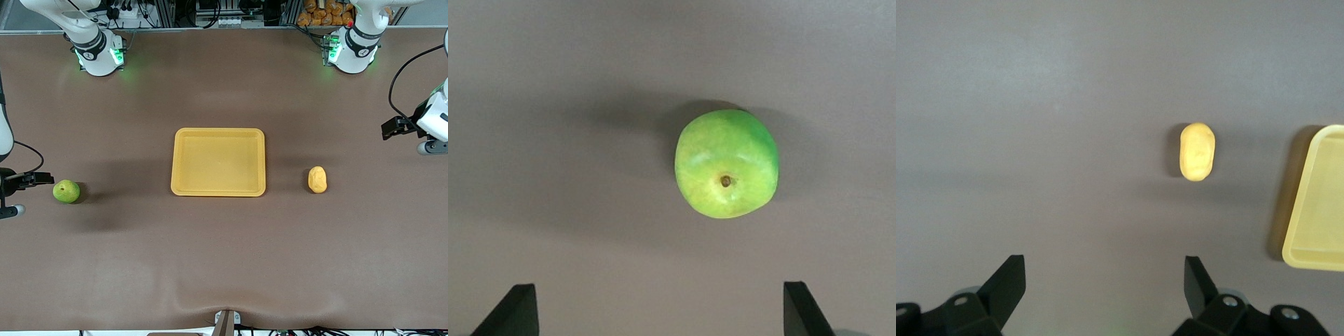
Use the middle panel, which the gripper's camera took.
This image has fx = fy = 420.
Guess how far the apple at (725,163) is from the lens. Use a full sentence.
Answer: From the viewpoint of this photo, the apple at (725,163) is 11.6 in away.
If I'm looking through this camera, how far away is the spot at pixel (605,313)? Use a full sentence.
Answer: The picture puts the spot at pixel (605,313) at a depth of 18.3 in.
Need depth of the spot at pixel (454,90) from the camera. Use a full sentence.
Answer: Looking through the camera, the spot at pixel (454,90) is about 14.9 in away.
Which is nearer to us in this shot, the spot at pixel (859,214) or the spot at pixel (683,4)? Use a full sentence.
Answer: Depth-wise, of the spot at pixel (859,214) and the spot at pixel (683,4), the nearer is the spot at pixel (683,4).
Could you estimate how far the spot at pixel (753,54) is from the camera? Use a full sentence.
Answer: In camera coordinates, the spot at pixel (753,54) has a depth of 12.6 in.
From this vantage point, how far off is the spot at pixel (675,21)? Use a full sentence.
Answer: The picture puts the spot at pixel (675,21) at a depth of 12.6 in.
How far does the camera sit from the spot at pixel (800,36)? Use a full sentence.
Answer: The distance from the camera to the spot at pixel (800,36) comes out to 12.1 in.
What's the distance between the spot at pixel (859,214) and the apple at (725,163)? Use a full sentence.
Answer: In the real scene, the spot at pixel (859,214) and the apple at (725,163) are separated by 6.0 in, point to point.
